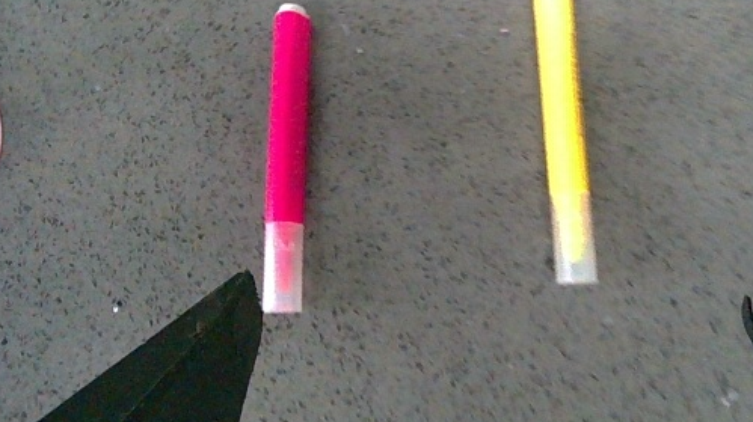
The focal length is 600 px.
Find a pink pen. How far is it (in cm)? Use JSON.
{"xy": [291, 24], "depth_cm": 25.8}
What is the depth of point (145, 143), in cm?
26.2
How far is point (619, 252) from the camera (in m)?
0.24
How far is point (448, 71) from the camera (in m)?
0.26
